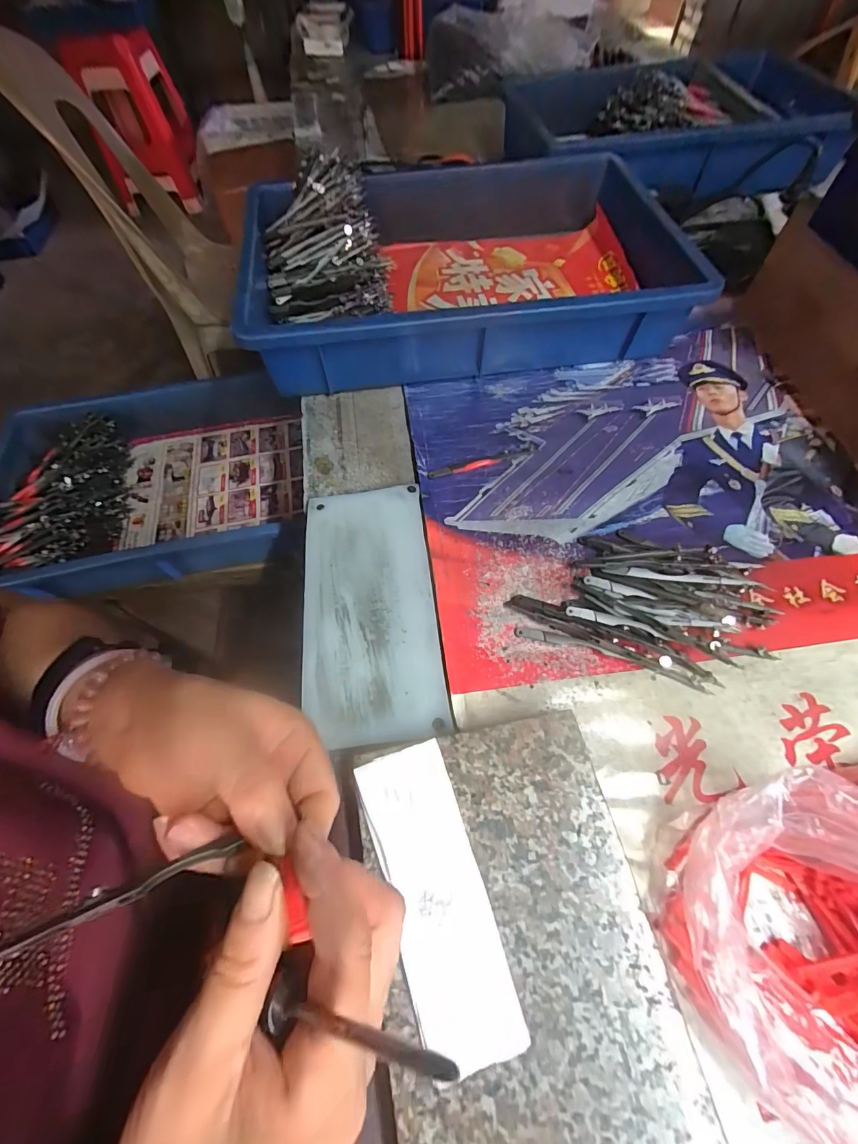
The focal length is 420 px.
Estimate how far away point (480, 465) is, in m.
0.37
